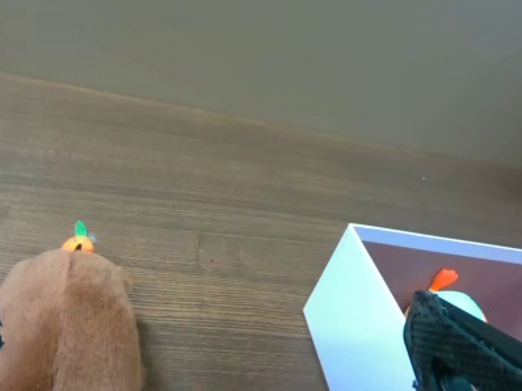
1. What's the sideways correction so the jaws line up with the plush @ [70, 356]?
Left by 2.2 in
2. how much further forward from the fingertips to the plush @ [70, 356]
2.2 in
